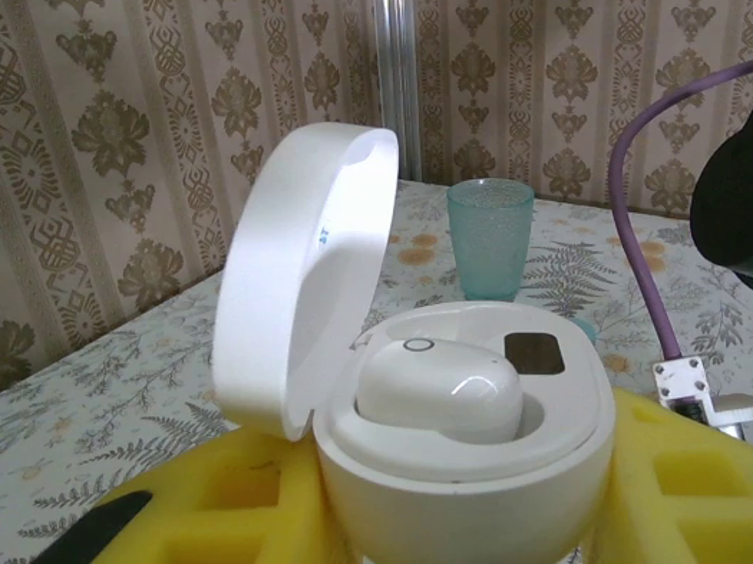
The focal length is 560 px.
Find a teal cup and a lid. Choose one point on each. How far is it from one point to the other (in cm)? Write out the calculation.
Teal cup: at (489, 208), depth ≈ 46.0 cm
Lid: at (304, 261), depth ≈ 5.6 cm
Offset across the image ≈ 4.2 cm
Depth offset = 46.0 − 5.6 = 40.4 cm
Total distance = √(offset across the image² + depth offset²) = √(4.2² + 40.4²) = 40.6 cm
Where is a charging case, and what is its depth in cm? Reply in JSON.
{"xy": [416, 495], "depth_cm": 5.7}
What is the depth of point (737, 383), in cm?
40.0
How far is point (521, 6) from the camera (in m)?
0.72
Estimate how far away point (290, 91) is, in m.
0.66
